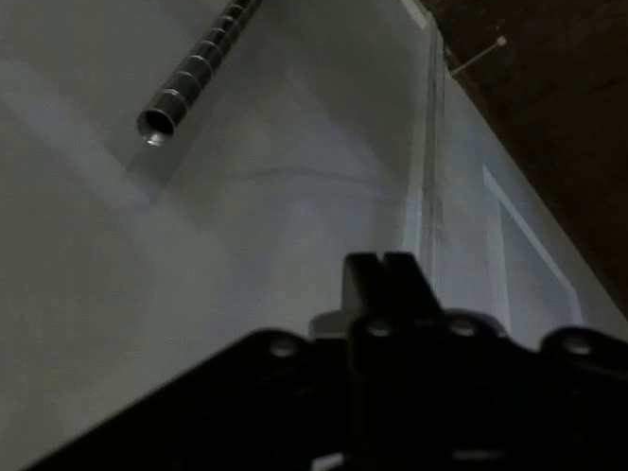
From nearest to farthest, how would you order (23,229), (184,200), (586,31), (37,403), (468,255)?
(37,403)
(23,229)
(184,200)
(468,255)
(586,31)

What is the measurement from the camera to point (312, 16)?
0.77 m

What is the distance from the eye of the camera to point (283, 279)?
47.3cm

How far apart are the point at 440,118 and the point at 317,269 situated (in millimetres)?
545

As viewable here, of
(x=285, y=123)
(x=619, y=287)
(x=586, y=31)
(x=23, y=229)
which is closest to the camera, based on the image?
(x=23, y=229)

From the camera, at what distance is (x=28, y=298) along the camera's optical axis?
301 millimetres

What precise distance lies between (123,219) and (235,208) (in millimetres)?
104

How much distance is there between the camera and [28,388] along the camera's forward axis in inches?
11.07

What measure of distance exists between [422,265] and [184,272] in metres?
0.34

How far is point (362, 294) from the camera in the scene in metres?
0.15

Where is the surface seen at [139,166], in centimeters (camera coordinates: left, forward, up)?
(10.3, 40.4, 4.1)

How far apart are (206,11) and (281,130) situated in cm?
11.4

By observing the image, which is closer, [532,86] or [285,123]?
[285,123]

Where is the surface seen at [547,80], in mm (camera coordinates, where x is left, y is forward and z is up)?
(-406, 1257, 272)

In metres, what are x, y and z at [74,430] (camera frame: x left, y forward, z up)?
(0.103, 0.290, -0.084)

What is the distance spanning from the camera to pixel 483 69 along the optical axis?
1.26 metres

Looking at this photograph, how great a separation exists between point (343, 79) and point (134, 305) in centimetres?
46.7

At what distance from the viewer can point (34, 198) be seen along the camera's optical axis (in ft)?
1.08

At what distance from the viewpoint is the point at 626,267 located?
145.6 cm

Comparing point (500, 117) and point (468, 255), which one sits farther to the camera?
point (500, 117)

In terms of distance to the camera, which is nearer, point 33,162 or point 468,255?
point 33,162

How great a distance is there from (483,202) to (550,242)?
12.08 inches

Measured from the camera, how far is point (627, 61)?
122.2 centimetres
